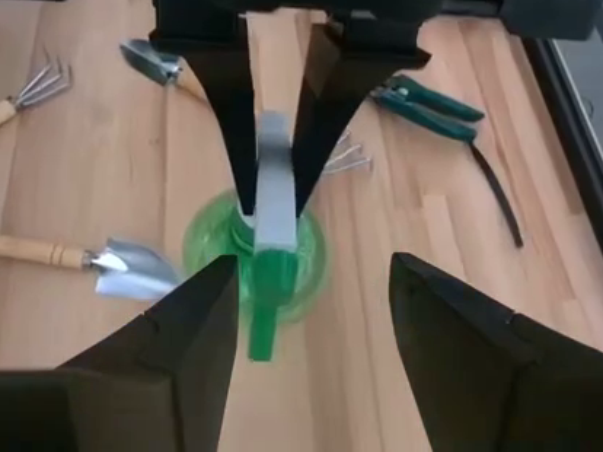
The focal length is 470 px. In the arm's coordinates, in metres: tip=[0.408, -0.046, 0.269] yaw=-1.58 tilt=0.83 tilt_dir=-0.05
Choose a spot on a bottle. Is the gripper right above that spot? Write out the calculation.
Bottle: pixel (258, 255)
Where the gripper would land: (268, 384)
Gap right in the picture ≈ -0.013 m
Gap up in the picture ≈ 0.017 m
Picture right, in the arm's axes = (cos(yaw), sin(yaw)) = (cos(-1.58), sin(-1.58)) = (-0.009, -1.000)
Picture up, in the arm's axes = (-sin(yaw), cos(yaw)) = (1.000, -0.009)
Move = gap right * picture right + gap up * picture up = -0.013 * (-0.009, -1.000) + 0.017 * (1.000, -0.009) = (0.017, 0.013) m
Target = tip + move = (0.408, -0.046) + (0.017, 0.013) = (0.425, -0.033) m
Length of the move = sqrt(0.017^2 + 0.013^2) = 0.021 m
Lined up (within 0.02 m)? 0.021 >= 0.02, so no
